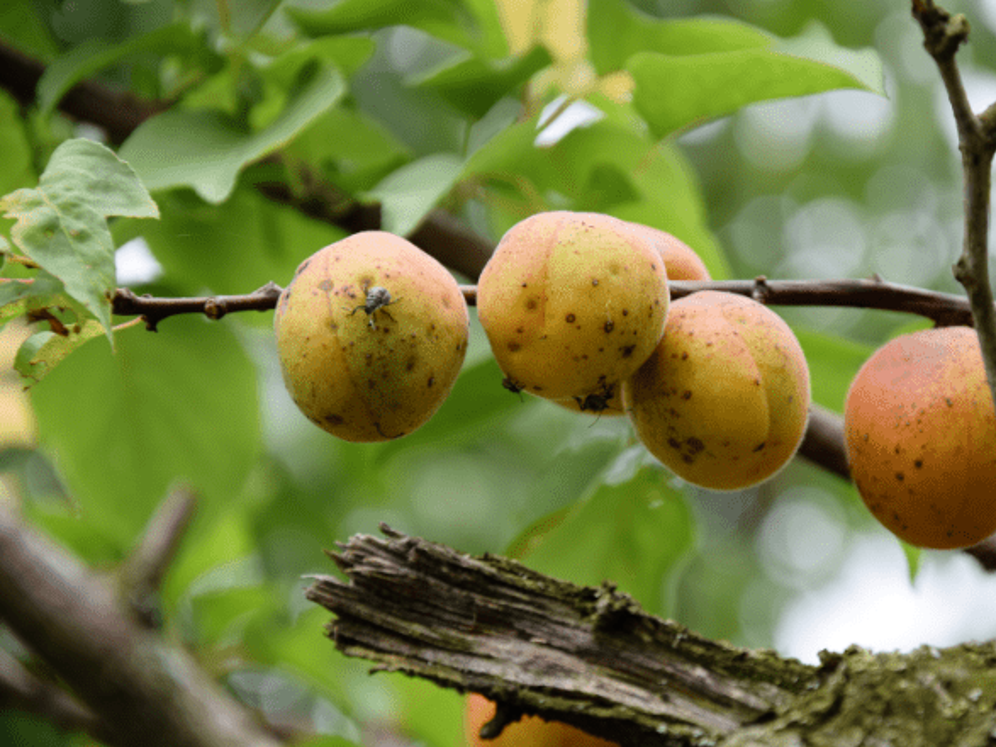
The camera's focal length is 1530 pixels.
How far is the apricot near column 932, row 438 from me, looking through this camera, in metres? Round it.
0.33 metres
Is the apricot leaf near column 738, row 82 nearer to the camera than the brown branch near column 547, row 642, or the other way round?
the brown branch
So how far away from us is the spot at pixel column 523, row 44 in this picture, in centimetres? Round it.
46 centimetres
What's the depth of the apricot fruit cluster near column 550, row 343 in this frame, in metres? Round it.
0.31 metres
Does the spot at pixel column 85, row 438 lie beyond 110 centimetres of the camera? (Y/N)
N
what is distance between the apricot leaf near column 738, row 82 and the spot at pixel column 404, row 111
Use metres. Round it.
0.21 metres
